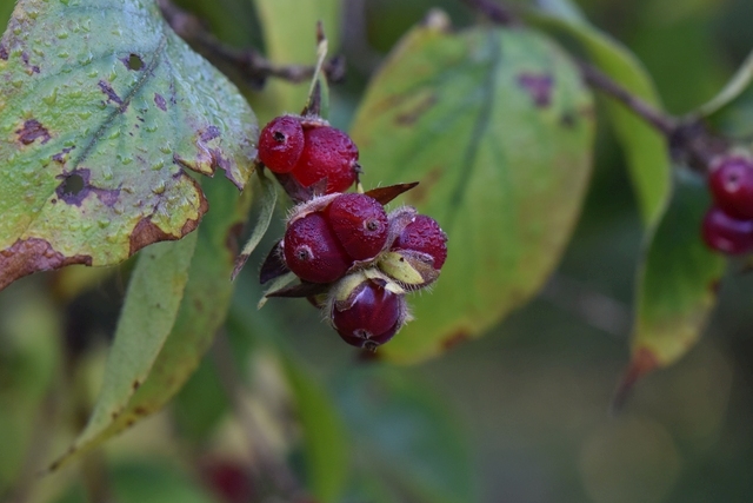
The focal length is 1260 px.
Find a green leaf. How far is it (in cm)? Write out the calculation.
Location: (479, 167)
Opposite edges: (477, 335), (484, 28)
Span in the image = sqrt((484 - 477)**2 + (335 - 28)**2) = 307 px
Physical span ~ 3.5 cm
Distance = focal length * physical span / span in the image = 1260 * 3.5 / 307 = 14.4 cm
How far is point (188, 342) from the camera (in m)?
0.111
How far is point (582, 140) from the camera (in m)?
0.145
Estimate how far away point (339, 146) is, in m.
0.099
